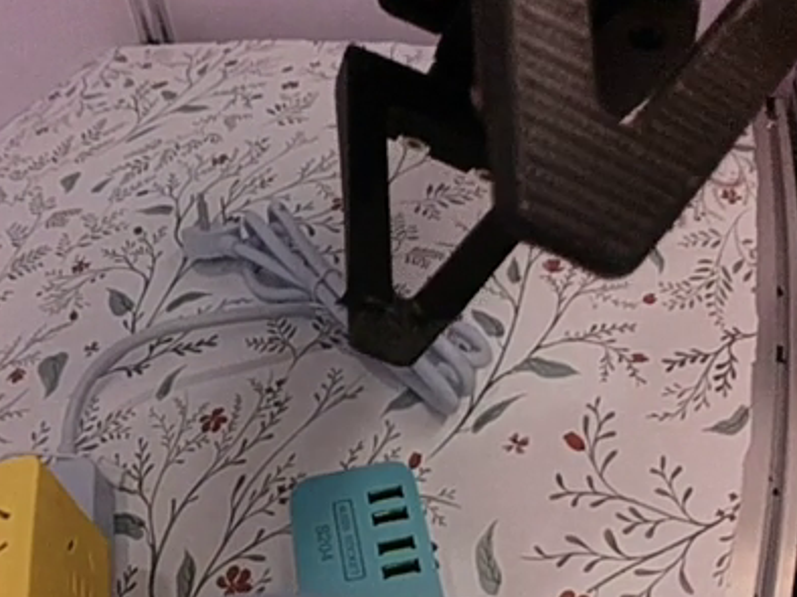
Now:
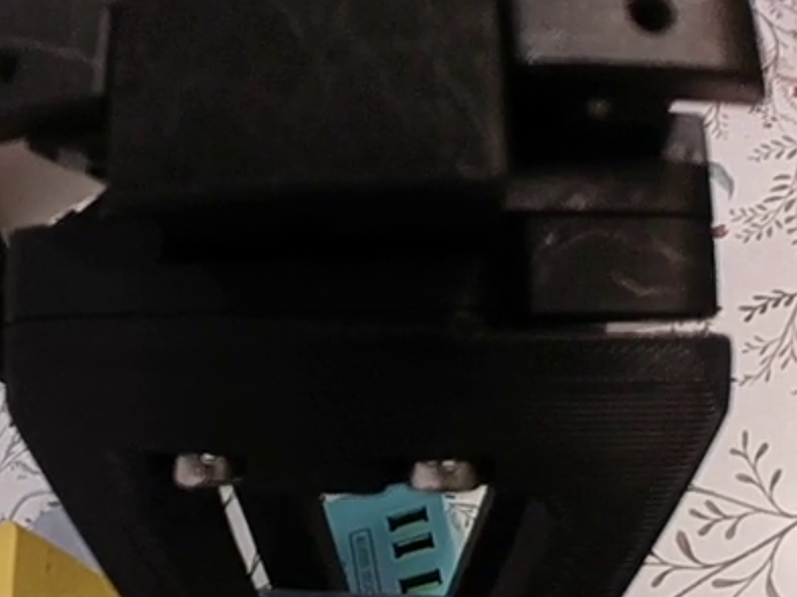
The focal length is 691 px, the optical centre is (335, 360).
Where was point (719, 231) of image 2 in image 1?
[649, 298]
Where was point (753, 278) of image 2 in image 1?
[675, 338]
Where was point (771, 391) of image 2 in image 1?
[686, 427]
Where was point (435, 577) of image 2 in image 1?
[410, 543]
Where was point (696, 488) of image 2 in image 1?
[621, 497]
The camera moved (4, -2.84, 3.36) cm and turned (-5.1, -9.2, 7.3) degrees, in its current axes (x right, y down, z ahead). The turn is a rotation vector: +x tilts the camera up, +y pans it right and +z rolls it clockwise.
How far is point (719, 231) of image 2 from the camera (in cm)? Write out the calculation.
In image 1: (649, 298)
Lens distortion: too large to triangulate
Estimated depth ≈ 26.8 cm
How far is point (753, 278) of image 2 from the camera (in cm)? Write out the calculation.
In image 1: (675, 338)
Lens distortion: too large to triangulate
Estimated depth ≈ 24.8 cm
